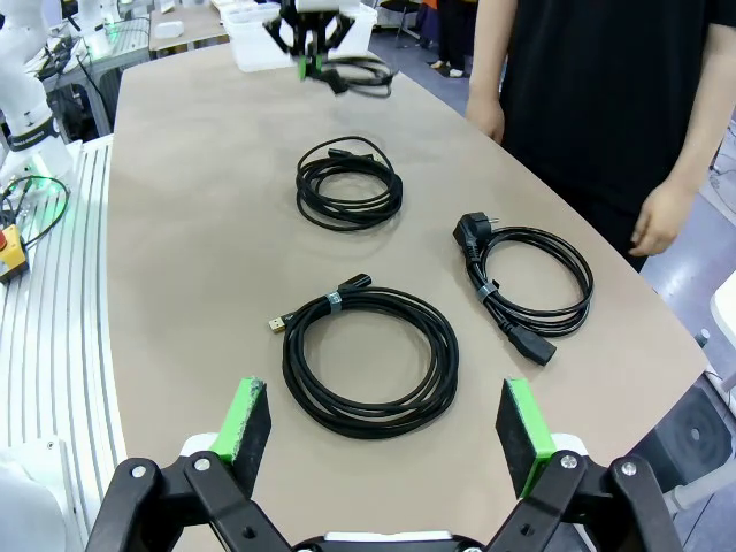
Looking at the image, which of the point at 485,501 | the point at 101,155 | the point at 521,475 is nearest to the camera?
the point at 521,475

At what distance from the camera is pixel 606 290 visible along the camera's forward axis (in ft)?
1.444

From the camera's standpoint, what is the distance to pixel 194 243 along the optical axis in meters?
0.450

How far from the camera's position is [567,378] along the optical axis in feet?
1.189

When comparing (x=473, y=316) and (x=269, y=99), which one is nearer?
(x=473, y=316)

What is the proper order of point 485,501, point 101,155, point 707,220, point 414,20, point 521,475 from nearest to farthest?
point 521,475 → point 485,501 → point 101,155 → point 707,220 → point 414,20

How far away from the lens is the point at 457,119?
2.249 ft

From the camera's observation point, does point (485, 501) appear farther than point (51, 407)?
No

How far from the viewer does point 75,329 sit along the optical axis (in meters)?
0.525

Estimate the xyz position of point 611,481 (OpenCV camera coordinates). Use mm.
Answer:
(58, 47, 80)

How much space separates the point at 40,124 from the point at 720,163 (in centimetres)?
458.0

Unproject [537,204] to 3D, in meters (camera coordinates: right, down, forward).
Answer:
(0.232, -0.113, 0.536)

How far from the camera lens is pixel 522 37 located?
58.6cm

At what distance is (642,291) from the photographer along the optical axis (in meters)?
0.443

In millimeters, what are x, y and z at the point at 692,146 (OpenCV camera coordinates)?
(467, -201, 448)

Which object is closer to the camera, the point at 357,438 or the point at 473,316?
the point at 357,438

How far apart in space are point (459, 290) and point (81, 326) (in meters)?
0.548

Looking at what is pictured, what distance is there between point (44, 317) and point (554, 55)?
3.043 feet

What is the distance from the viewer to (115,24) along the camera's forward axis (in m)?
1.922

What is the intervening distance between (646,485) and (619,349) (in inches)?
14.74

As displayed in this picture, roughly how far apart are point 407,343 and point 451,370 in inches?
2.11

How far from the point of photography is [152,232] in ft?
1.507

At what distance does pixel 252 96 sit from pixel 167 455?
2.135ft
